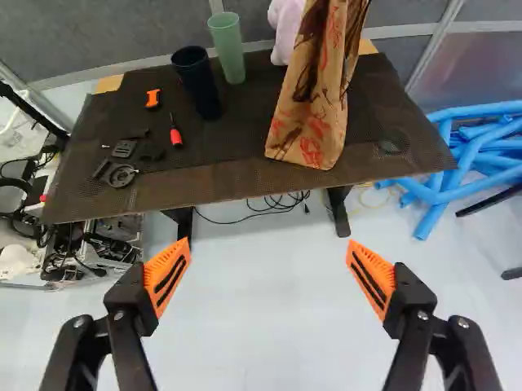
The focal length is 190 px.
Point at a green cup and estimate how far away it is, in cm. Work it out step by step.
Location: (223, 24)
Edges: (216, 49), (241, 46)
Apparent span = √((241 − 216)² + (49 − 46)²) = 25 px
Actual span ≈ 7.4 cm
Distance from the camera = focal length × actual span ÷ apparent span = 190 × 7.4 ÷ 25 = 56.2 cm
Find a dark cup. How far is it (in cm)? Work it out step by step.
Location: (185, 57)
Edges: (186, 90), (213, 76)
Apparent span = √((213 − 186)² + (90 − 76)²) = 30 px
Actual span ≈ 7.9 cm
Distance from the camera = focal length × actual span ÷ apparent span = 190 × 7.9 ÷ 30 = 50.0 cm
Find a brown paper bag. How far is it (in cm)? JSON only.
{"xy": [307, 133], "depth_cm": 45.2}
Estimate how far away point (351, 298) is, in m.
0.944
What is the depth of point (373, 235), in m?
1.070
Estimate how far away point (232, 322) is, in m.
0.935
